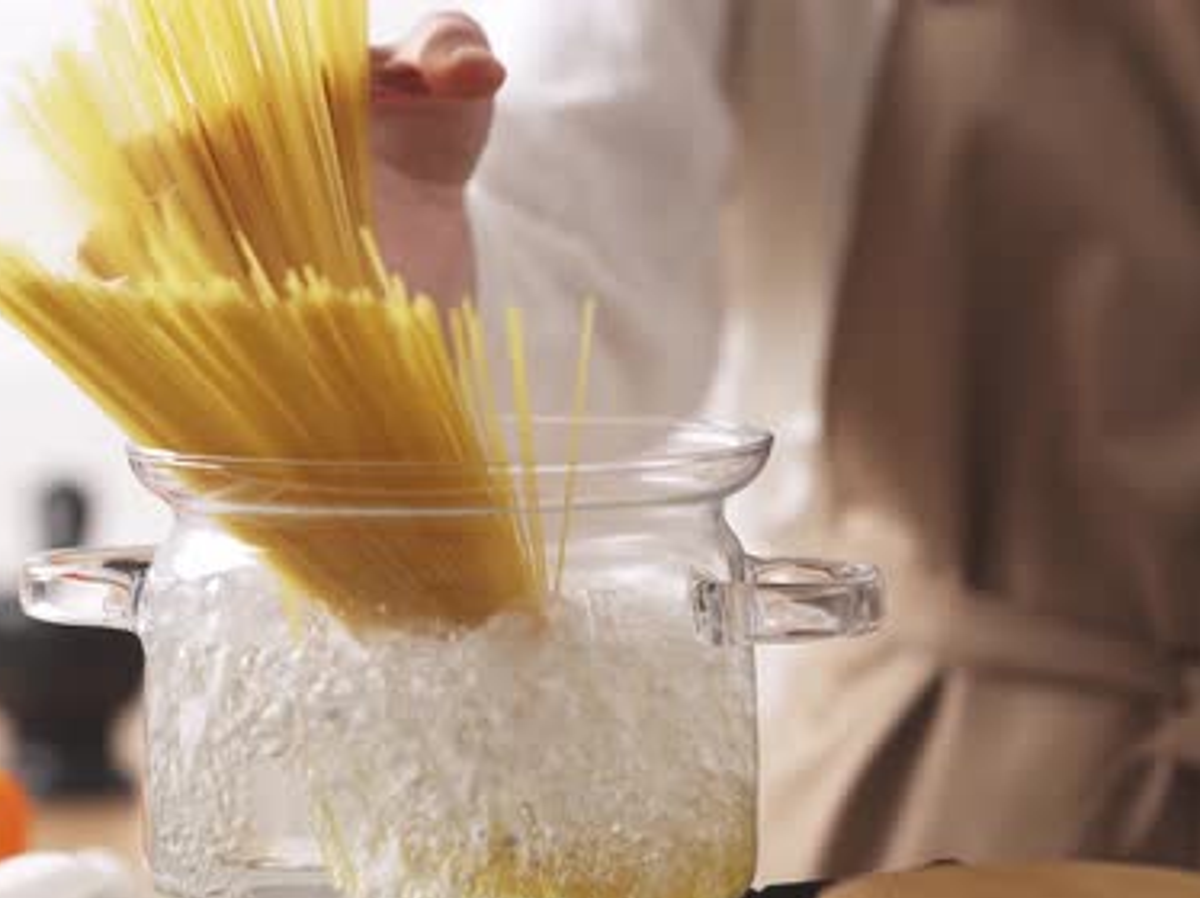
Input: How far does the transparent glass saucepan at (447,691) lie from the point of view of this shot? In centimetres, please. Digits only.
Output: 88.5
